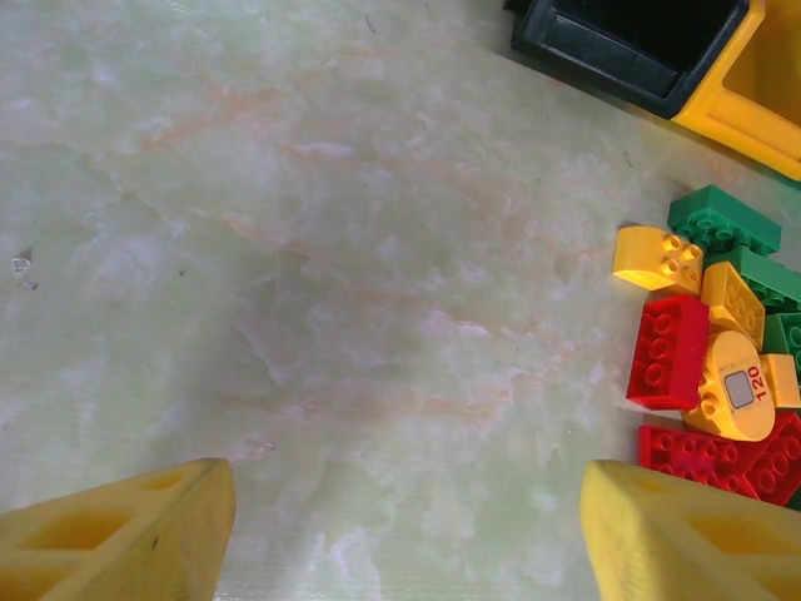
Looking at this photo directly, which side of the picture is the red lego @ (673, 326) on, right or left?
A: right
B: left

A

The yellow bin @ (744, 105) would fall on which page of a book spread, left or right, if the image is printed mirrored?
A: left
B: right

A

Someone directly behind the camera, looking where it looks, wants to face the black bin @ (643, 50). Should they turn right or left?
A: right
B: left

A

